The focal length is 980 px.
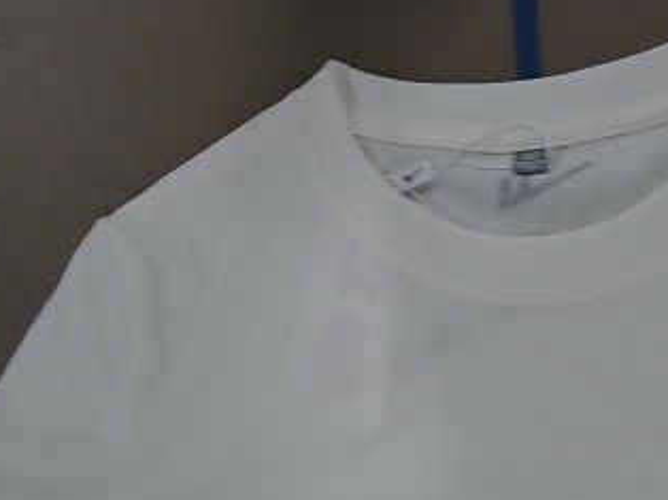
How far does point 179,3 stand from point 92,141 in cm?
7.7

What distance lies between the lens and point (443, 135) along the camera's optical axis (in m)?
0.394

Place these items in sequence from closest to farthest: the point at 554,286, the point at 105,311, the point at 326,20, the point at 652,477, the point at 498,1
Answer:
the point at 652,477 < the point at 554,286 < the point at 498,1 < the point at 326,20 < the point at 105,311

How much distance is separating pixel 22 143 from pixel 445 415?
0.829 ft

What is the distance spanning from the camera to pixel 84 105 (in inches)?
18.73

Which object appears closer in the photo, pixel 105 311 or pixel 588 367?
pixel 588 367

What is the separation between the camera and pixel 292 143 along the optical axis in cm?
42.3

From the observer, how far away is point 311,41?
0.426 metres

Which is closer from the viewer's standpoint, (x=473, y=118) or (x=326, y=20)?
(x=473, y=118)

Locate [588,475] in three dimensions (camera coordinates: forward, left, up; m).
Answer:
(0.351, -0.092, -0.082)

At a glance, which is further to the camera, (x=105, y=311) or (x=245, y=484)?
(x=105, y=311)

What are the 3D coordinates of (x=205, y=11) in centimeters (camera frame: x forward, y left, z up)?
(45.2, 5.8, 10.9)

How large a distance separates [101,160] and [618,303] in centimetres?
24.8

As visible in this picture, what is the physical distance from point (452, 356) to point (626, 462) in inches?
2.99

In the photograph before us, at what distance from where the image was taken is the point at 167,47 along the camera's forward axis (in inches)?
18.07

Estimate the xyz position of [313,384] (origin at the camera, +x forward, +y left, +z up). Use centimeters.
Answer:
(40.4, 0.8, -5.5)

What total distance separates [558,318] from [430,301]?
2.02 inches

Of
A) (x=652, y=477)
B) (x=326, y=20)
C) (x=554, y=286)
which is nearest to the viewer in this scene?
(x=652, y=477)

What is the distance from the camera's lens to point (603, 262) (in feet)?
1.182

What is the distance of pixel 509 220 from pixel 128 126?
190mm

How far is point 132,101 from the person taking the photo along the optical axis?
1.520 ft

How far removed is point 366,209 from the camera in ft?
1.326

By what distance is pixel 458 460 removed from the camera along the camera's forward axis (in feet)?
1.225
